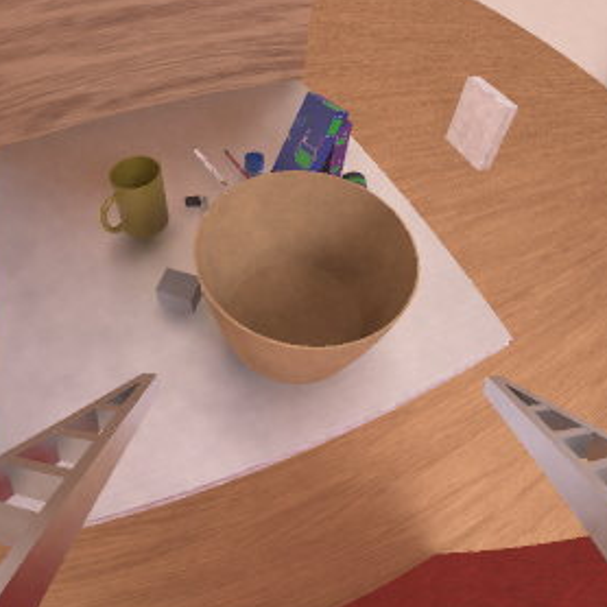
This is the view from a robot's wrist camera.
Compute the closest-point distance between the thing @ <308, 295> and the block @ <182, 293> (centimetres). 3.0 centimetres
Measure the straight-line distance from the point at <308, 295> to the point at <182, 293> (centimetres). 16.9 centimetres
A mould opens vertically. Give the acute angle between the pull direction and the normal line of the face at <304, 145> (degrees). 65°
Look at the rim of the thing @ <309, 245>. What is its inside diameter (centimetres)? 23.1 centimetres
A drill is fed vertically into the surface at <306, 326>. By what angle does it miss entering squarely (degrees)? 0°
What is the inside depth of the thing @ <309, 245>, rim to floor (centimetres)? 14.7 centimetres
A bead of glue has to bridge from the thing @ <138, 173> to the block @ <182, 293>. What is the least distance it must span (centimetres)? 9.2 centimetres
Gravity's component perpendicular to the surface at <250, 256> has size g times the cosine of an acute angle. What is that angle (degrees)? 77°
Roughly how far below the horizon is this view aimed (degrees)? 57°
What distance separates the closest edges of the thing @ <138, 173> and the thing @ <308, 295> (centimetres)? 13.5 centimetres
